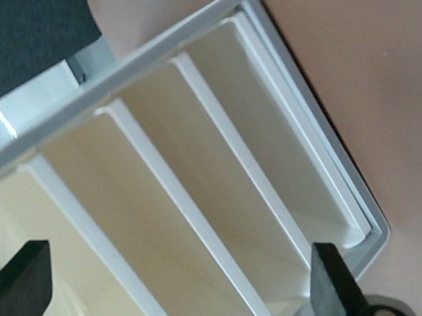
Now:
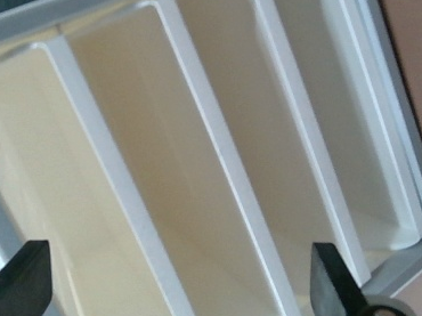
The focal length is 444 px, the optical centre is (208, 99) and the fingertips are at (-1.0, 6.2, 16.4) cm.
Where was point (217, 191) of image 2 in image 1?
[188, 237]
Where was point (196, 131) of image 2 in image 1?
[162, 197]
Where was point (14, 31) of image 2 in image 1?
[2, 163]
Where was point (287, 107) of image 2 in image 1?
[234, 157]
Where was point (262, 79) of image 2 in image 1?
[209, 138]
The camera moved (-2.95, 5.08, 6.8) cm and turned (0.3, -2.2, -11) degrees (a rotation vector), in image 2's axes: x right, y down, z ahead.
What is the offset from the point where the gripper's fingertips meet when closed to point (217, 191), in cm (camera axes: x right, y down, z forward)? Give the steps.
Match in image 1: (188, 237)
Lens distortion: small
With the camera's turn undone = (188, 237) rotated by (-0.3, 2.2, 11) degrees = (179, 235)
Shift in y = 235 - 191 = 44 px
Pixels from centre = 235 - 99 = 136 px
Depth = (focal length × move down - pixels from centre × move ahead) / shift = (444 × 5.08 - 136 × 6.8) / 44 = (2255.52 - 924.8) / 44 = 1330.72 / 44 = 30.2 cm
Right of the camera = (x - centre x) × depth / focal length = (217 - 208) × 30.2 / 444 = 0.6 cm
Down from the camera = (y - centre y) × depth / focal length = (191 - 99) × 30.2 / 444 = 6.3 cm
From the fingertips = (right, down, depth) - fingertips = (0.6, 6.3, 30.2) - (-1.0, 6.2, 16.4) = (1.6, 0.1, 13.8) cm
Would closing now pinch that exact spot? no
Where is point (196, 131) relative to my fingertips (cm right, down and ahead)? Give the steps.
Match in image 1: (162, 197)
Lens distortion: small
With the camera's turn undone = (162, 197) rotated by (-0.3, 2.2, 11) degrees = (161, 190)
Shift in y = 190 - 131 = 59 px
Pixels from centre = 190 - 99 = 91 px
Depth = (focal length × move down - pixels from centre × move ahead) / shift = (444 × 5.08 - 91 × 6.8) / 59 = (2255.52 - 618.8) / 59 = 1636.72 / 59 = 27.7 cm
Right of the camera = (x - centre x) × depth / focal length = (196 - 208) × 27.7 / 444 = -0.7 cm
Down from the camera = (y - centre y) × depth / focal length = (131 - 99) × 27.7 / 444 = 2.0 cm
From the fingertips = (right, down, depth) - fingertips = (-0.7, 2.0, 27.7) - (-1.0, 6.2, 16.4) = (0.3, -4.2, 11.3) cm
Would closing now pinch that exact spot? no
